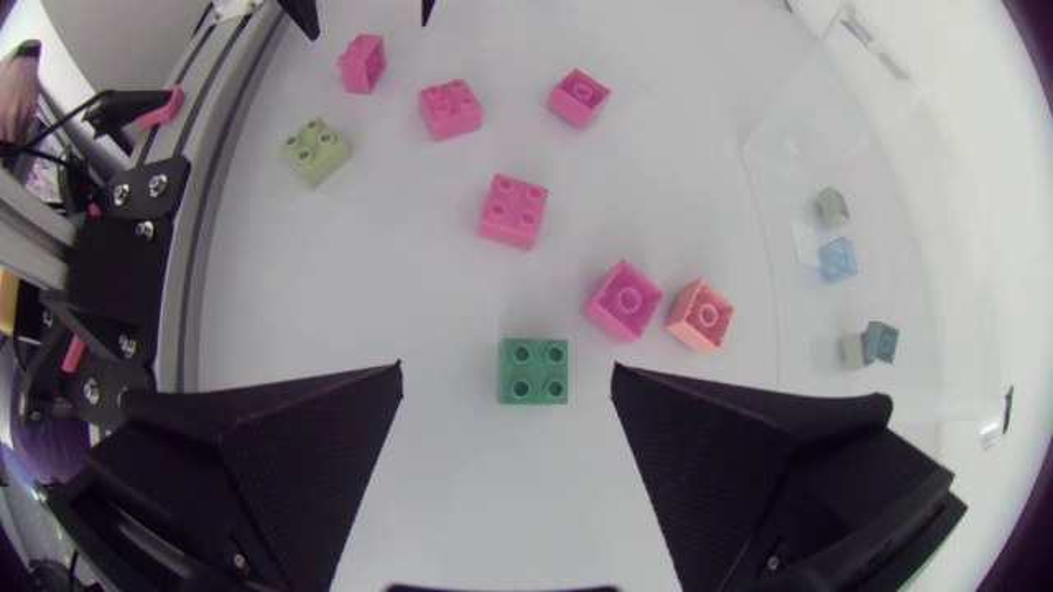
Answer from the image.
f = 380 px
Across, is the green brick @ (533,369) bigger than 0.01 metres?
yep
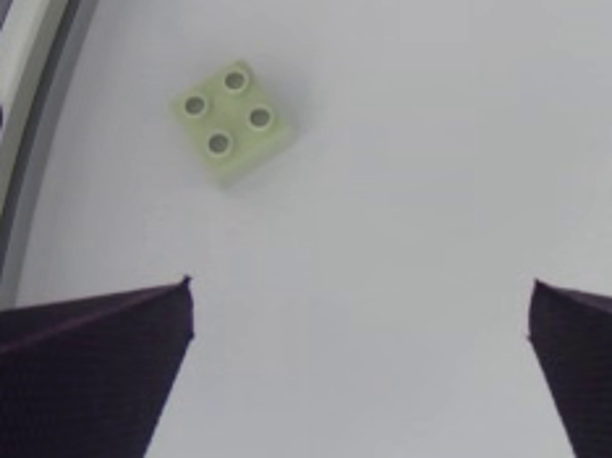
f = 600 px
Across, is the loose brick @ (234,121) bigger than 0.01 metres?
yep
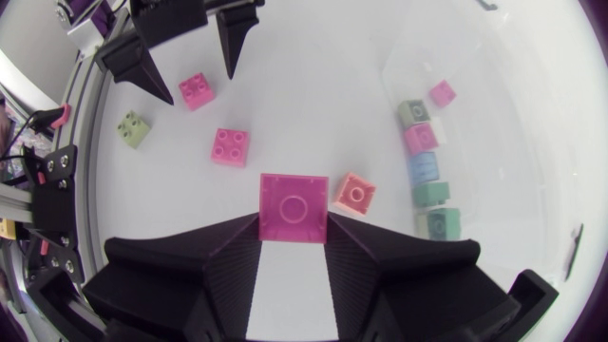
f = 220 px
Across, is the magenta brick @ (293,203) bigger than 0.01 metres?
yep
